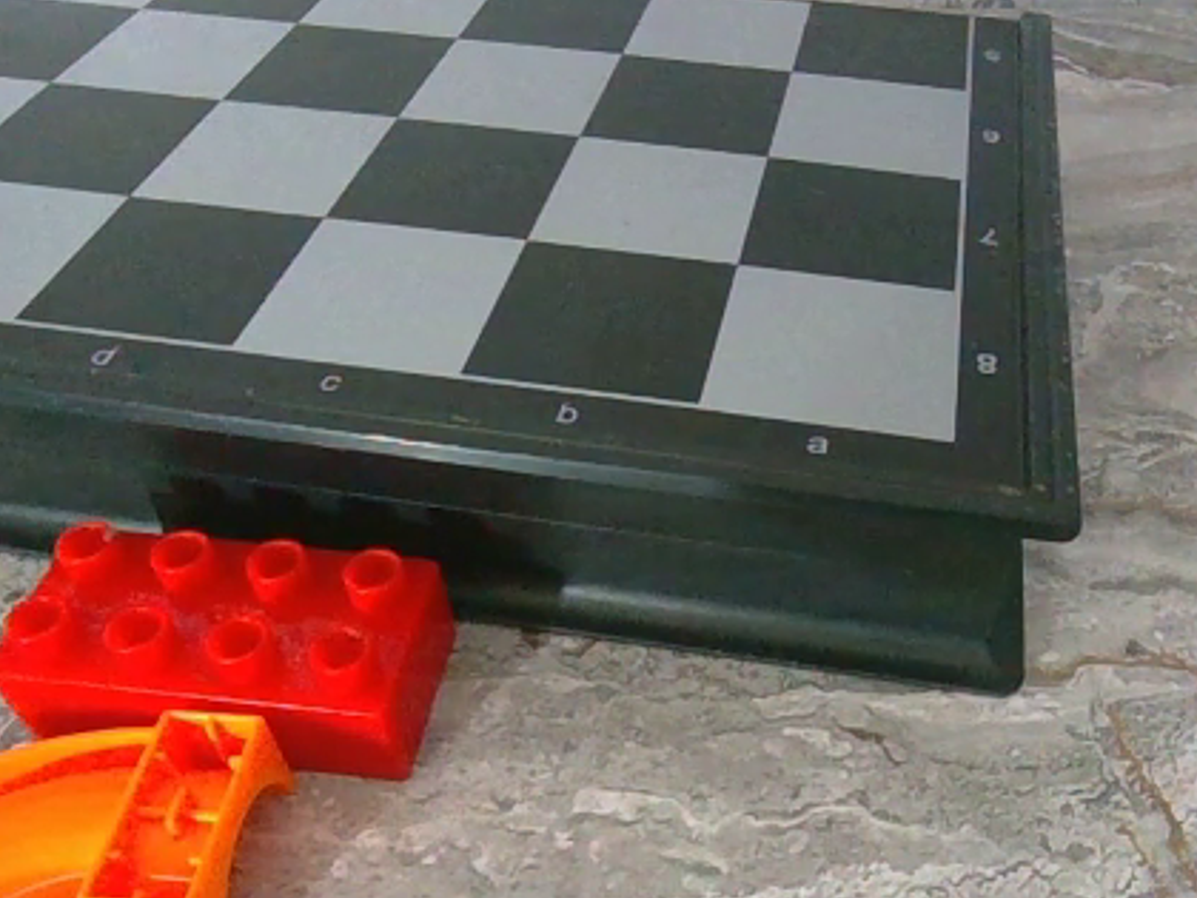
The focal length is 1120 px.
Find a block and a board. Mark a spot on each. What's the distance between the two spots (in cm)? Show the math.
Block: at (326, 642), depth ≈ 16.8 cm
Board: at (294, 235), depth ≈ 20.6 cm
Gap across the image ≈ 7.7 cm
Depth gap = 20.6 − 16.8 = 3.8 cm
Straight-line distance = √(gap across the image² + depth gap²) = √(7.7² + 3.8²) = 8.6 cm
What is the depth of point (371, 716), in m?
0.164
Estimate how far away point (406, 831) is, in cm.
17.3
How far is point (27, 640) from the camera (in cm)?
16.7
